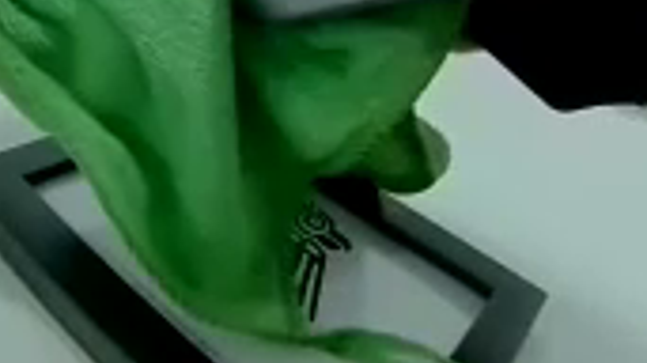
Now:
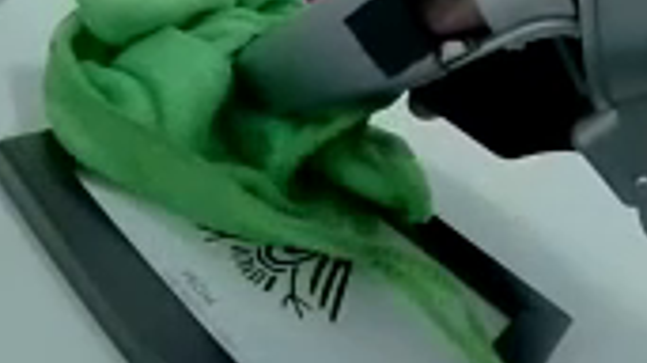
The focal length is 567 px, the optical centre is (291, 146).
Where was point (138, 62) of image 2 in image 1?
moved
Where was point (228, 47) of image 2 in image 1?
moved
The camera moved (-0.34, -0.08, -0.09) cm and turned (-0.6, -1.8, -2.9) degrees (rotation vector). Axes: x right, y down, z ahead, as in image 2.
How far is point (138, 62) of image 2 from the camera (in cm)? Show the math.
Match in image 1: it moved, so can't triangulate
Depth ≈ 17.6 cm
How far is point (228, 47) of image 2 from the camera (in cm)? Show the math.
Match in image 1: it moved, so can't triangulate
Depth ≈ 18.2 cm
